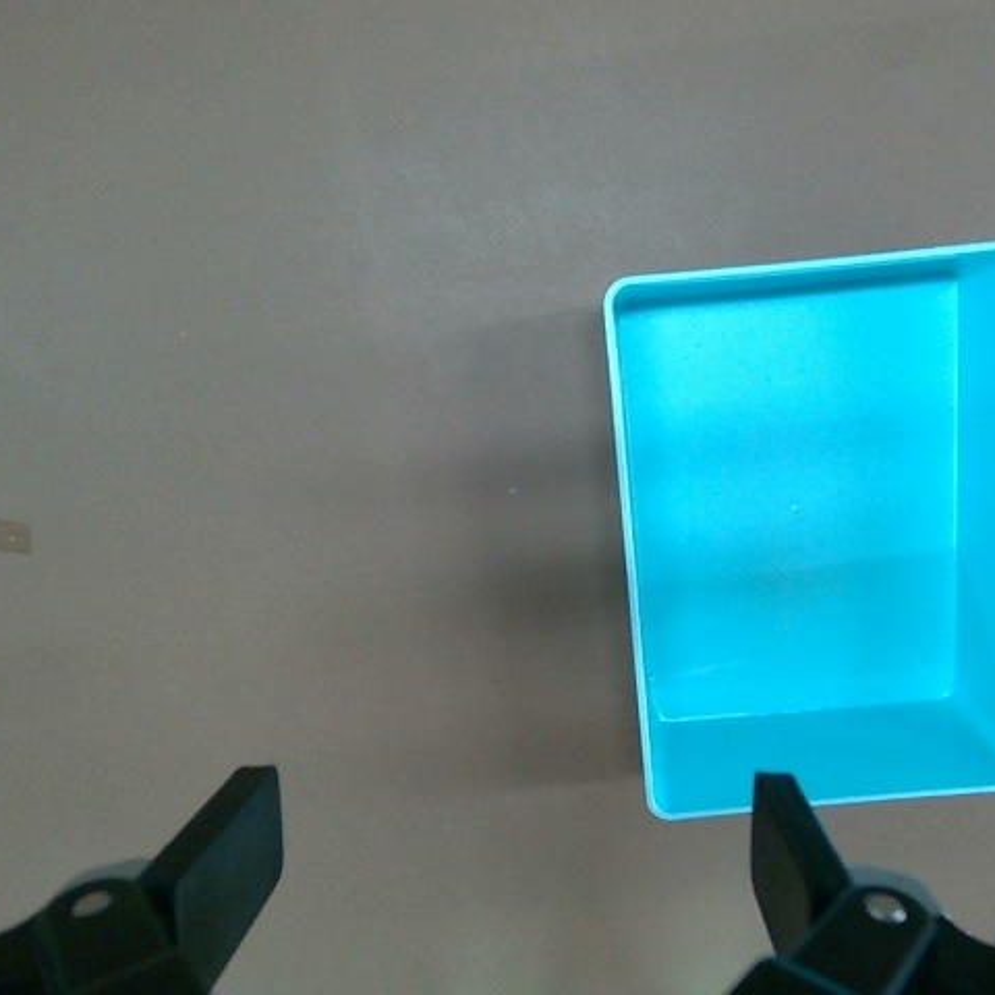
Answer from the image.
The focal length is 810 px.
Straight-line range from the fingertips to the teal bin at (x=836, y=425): 42 cm.
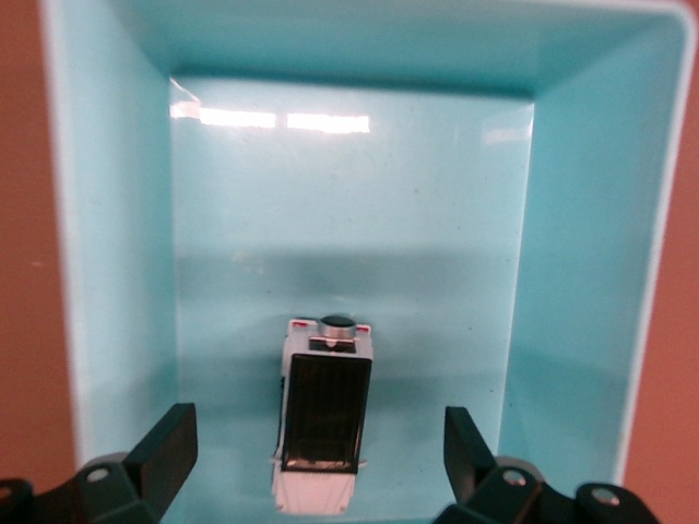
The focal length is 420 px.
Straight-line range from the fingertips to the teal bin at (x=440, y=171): 17 cm.
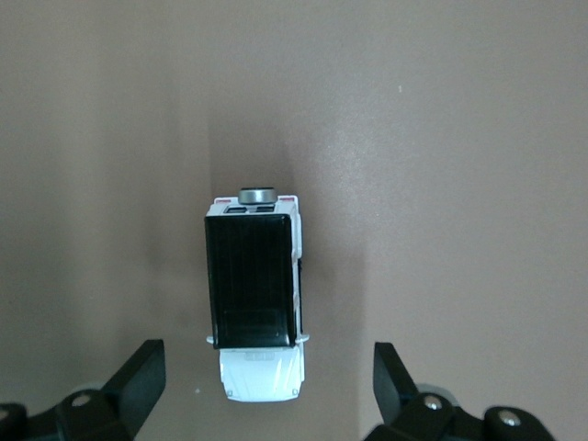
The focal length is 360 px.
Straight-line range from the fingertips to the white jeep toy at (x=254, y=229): 6 cm.
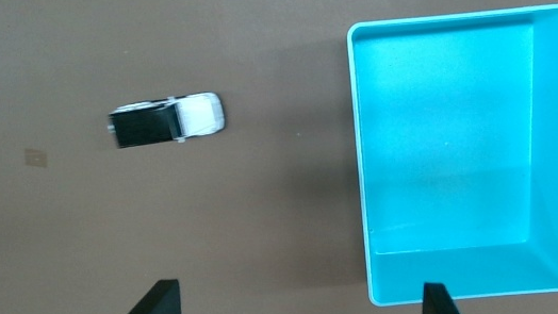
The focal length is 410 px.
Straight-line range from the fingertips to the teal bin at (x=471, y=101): 42 cm.
